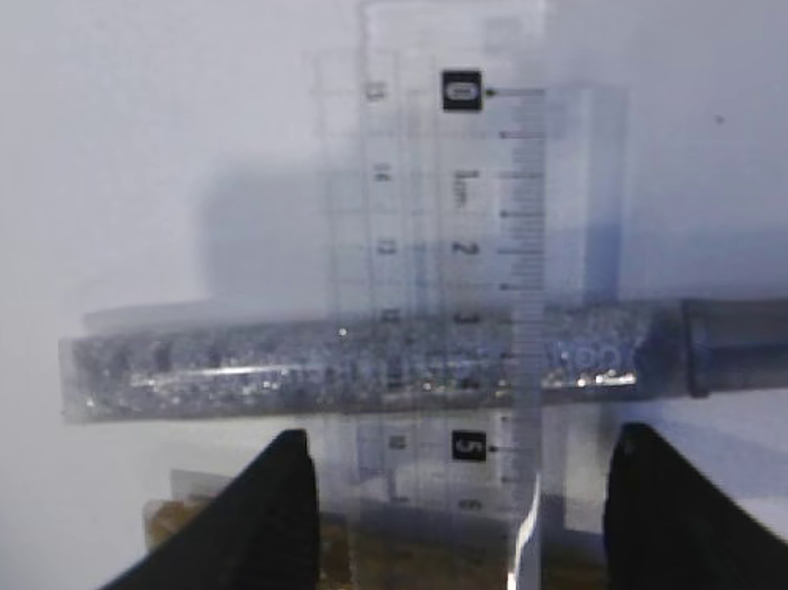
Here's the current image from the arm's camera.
offset fingertips→the ruler at [449, 254], gripper frame, all three axes
In millimeters, please. A rough figure will do. Return JSON. Positive means right and up and forward.
Answer:
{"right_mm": -1, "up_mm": 30, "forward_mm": 6}
